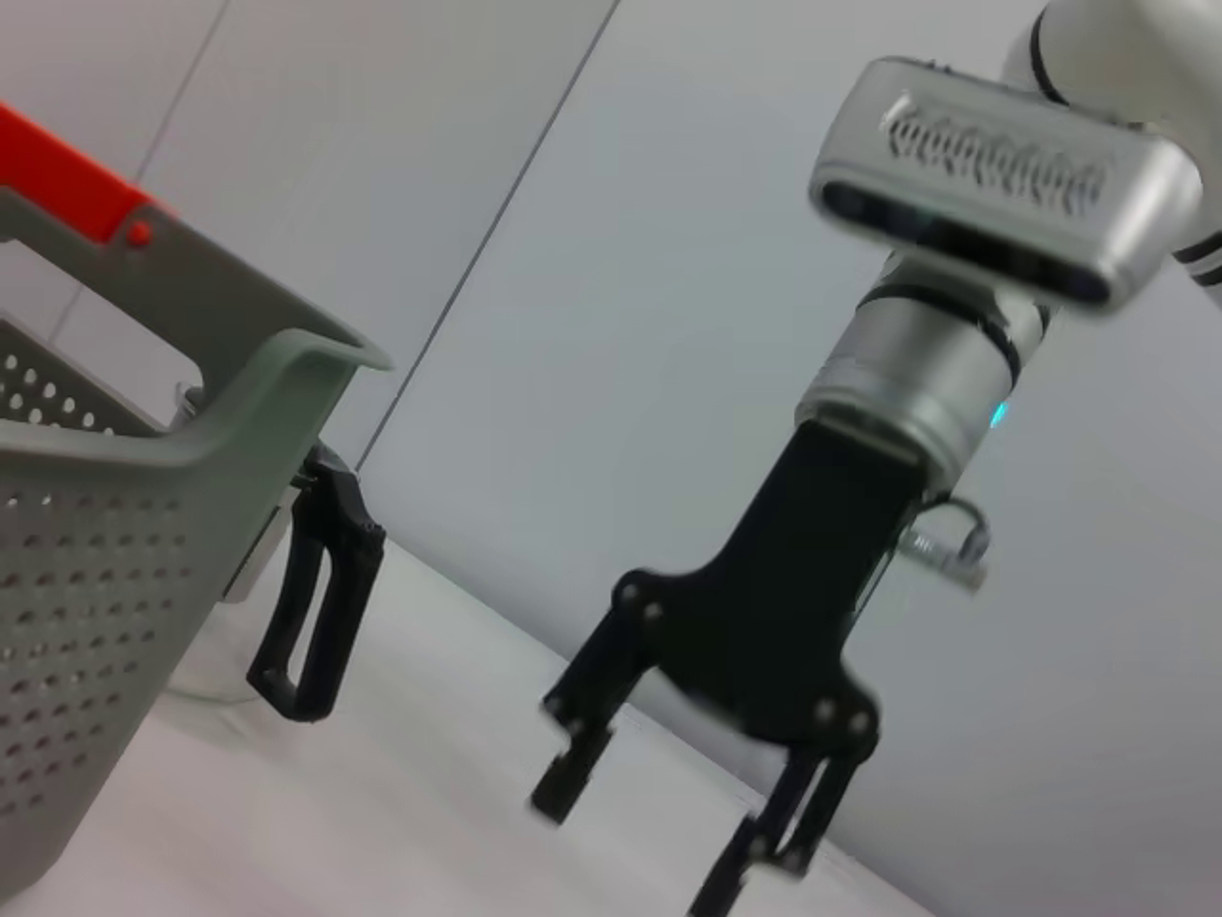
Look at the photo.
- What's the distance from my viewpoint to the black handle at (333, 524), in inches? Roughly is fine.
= 20
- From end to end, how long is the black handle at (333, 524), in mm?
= 109
